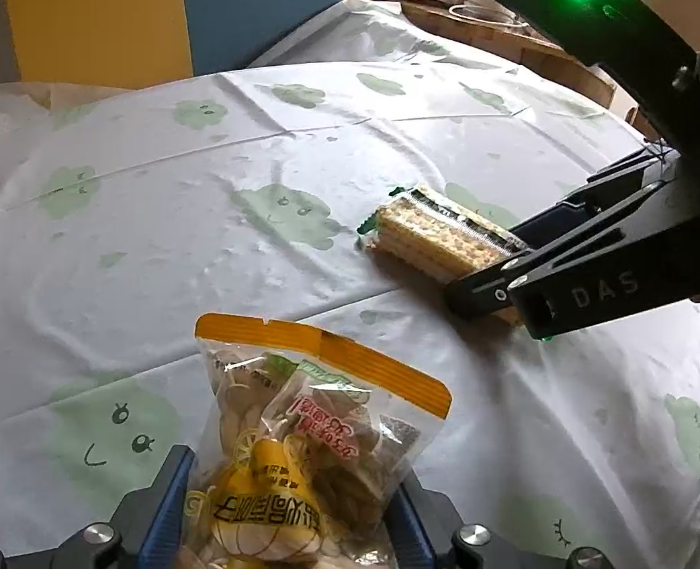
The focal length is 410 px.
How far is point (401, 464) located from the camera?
0.304ft

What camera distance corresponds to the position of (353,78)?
0.406 m

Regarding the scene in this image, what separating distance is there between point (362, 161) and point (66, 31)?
2.629 feet

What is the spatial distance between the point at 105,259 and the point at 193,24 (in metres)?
0.813

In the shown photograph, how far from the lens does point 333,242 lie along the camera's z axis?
0.208 meters

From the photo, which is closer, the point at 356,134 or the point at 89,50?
the point at 356,134

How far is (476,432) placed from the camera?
14.1 cm

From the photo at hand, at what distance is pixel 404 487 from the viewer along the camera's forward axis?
3.59 inches

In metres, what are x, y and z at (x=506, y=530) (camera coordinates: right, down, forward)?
(0.057, 0.079, 0.115)

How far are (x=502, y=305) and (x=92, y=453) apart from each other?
0.164m

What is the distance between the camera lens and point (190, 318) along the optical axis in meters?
0.160

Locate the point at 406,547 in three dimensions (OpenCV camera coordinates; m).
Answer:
(0.015, 0.058, 0.079)

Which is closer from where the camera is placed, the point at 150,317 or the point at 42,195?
the point at 150,317

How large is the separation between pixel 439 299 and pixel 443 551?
0.130 m

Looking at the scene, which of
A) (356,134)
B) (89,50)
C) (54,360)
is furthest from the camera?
(89,50)

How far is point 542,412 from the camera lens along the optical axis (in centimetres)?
15.1

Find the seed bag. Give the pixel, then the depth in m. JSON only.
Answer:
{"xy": [295, 493], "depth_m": 0.087}

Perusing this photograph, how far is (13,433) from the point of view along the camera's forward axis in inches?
4.22
